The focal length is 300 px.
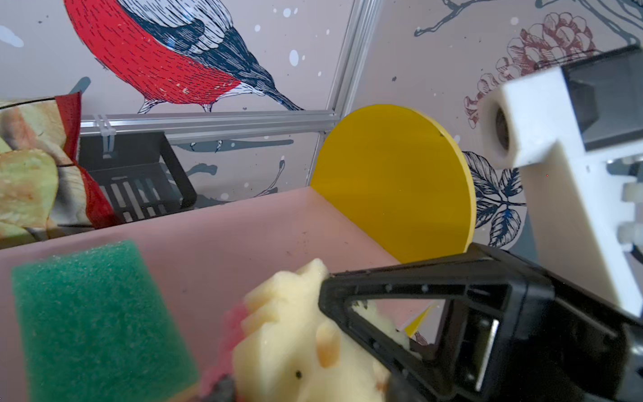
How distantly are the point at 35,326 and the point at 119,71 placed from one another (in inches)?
13.54

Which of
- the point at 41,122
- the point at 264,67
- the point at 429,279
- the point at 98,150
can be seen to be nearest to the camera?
the point at 429,279

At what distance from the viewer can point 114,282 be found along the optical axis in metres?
0.186

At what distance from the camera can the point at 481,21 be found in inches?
19.15

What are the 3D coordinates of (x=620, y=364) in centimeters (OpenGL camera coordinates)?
(8.3, -4.3, -8.7)

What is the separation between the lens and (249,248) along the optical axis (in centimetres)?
28.0

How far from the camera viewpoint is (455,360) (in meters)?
0.124

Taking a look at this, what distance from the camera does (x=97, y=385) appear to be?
5.51 inches

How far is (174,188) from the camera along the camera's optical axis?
426mm

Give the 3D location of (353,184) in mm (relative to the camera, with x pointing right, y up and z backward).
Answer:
(37, 18, -364)

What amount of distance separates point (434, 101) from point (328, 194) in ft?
0.980

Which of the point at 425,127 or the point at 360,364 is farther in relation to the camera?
the point at 425,127

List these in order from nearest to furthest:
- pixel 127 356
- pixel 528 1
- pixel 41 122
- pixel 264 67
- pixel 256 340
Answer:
pixel 256 340
pixel 127 356
pixel 41 122
pixel 528 1
pixel 264 67

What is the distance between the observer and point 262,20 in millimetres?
494

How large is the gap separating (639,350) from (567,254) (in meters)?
0.045

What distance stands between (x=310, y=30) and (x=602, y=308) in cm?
57.5

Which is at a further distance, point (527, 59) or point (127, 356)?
point (527, 59)

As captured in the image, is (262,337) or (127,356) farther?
(127,356)

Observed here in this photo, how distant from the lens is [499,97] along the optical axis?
0.407 ft

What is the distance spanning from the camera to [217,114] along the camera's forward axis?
1.621ft

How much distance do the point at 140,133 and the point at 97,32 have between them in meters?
0.115

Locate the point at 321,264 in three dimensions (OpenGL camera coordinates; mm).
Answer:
(0, -30, -151)

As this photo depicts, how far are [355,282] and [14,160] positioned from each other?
32.5 cm
